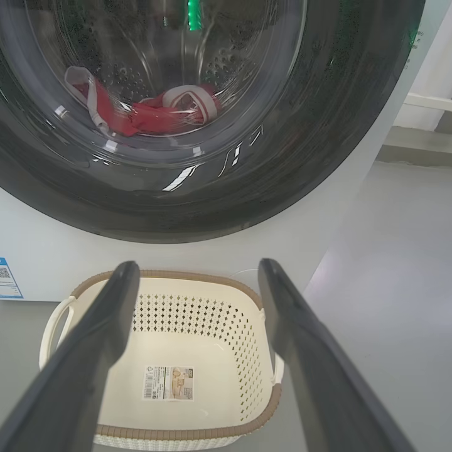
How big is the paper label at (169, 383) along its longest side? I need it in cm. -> around 8.3 cm
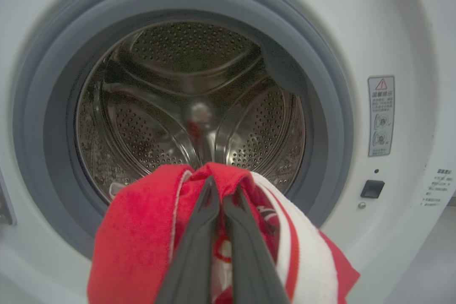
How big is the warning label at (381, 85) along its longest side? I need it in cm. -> around 8.0 cm
